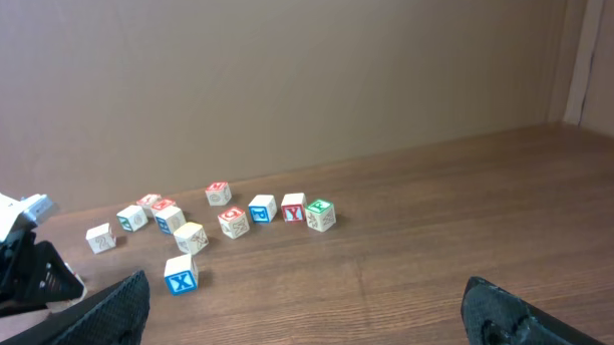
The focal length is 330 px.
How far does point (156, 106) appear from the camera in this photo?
566 mm

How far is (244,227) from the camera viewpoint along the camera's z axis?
0.464 meters

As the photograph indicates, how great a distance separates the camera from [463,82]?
0.591 metres

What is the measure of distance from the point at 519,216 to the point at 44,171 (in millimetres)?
778

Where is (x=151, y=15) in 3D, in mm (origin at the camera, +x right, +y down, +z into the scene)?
(-243, -247, 506)

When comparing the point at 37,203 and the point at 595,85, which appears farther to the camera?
the point at 595,85

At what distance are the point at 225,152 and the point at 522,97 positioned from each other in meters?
0.570

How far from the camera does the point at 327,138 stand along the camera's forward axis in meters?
0.616

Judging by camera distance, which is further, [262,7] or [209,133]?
[209,133]

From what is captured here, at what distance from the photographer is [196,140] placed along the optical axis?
1.959 ft

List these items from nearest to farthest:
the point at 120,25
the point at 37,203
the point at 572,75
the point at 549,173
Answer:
the point at 37,203 → the point at 549,173 → the point at 120,25 → the point at 572,75

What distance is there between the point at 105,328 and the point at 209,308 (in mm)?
299

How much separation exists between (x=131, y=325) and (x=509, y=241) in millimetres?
391

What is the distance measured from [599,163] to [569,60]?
0.229 metres

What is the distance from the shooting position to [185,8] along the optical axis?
1.659 feet

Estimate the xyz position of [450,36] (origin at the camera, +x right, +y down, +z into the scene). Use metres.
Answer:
(0.247, -0.234, 0.556)

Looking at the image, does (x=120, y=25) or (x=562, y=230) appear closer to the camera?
(x=562, y=230)

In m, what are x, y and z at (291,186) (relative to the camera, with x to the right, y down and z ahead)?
(-0.028, 0.024, 0.574)

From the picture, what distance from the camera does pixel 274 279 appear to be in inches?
14.64

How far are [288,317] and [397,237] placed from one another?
0.166 metres

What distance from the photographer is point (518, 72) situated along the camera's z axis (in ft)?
1.937

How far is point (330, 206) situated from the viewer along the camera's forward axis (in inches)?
17.16

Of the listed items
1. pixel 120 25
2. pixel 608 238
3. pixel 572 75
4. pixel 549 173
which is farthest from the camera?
pixel 572 75
